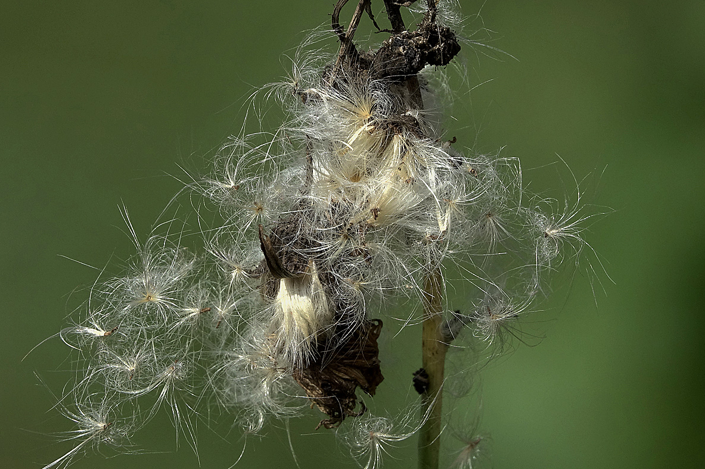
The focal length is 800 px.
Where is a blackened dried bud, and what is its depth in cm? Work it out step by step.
Pixel: (343, 374)
Edge pixels: (318, 427), (380, 320)
Span in pixels = √((380 − 318)² + (427 − 320)²) = 124 px
Actual span ≈ 1.6 cm
Distance = focal length × actual span / span in pixels = 800 × 1.6 / 124 = 10.3 cm
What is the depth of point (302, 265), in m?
0.100
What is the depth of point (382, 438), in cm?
11.2
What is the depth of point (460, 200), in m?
0.101
